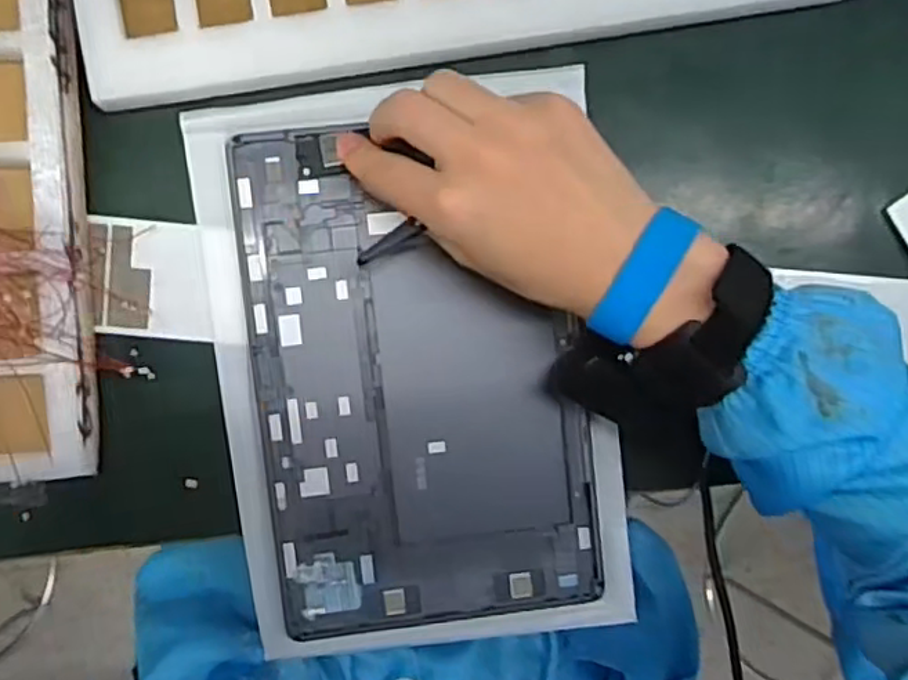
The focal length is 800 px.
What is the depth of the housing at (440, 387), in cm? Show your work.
Edge pixels: (326, 130), (395, 631)
True span ≈ 25.8 cm
Span in the image = √((395 − 326)² + (631 − 130)²) = 506 px
Distance = focal length × true span ÷ span in the image = 800 × 25.8 ÷ 506 = 40.8 cm
